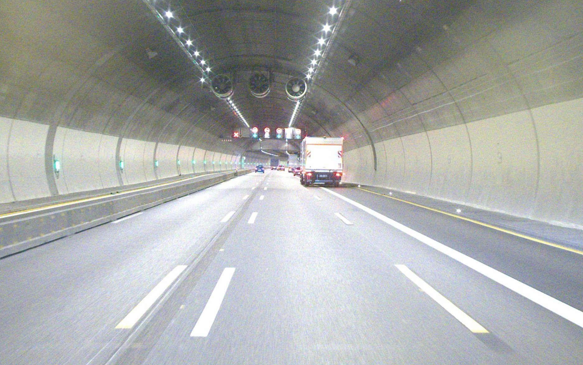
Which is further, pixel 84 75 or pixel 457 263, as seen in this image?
pixel 84 75

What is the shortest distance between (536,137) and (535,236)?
301 inches

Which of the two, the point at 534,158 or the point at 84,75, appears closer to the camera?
the point at 534,158

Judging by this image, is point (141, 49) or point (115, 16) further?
point (141, 49)

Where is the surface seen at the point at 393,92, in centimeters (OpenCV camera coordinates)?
(524, -455, 5452)

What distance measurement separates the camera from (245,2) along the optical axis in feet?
144

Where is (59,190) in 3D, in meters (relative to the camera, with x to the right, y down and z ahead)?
(-9.71, 0.34, 44.60)

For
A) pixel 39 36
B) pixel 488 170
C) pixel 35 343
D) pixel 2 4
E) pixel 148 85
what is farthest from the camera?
pixel 148 85

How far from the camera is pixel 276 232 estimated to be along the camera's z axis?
23.4 meters

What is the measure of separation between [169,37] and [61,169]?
8.04 metres

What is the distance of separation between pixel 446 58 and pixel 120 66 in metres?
17.7

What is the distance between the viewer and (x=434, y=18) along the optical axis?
3300 cm

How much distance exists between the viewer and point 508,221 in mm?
27025

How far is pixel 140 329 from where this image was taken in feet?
32.3

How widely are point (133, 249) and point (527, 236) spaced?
8.87 meters

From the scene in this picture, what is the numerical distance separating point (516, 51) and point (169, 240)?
11.8 metres

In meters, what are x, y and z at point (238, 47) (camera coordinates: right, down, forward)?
(-2.99, -7.62, 60.57)

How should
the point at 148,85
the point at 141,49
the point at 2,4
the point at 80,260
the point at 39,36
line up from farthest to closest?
the point at 148,85, the point at 141,49, the point at 39,36, the point at 2,4, the point at 80,260

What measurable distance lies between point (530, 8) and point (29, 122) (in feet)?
72.0

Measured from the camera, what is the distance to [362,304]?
11.7 metres

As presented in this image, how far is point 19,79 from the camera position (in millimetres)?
35689

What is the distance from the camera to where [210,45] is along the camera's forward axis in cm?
5709

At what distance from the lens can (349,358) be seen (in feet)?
27.6
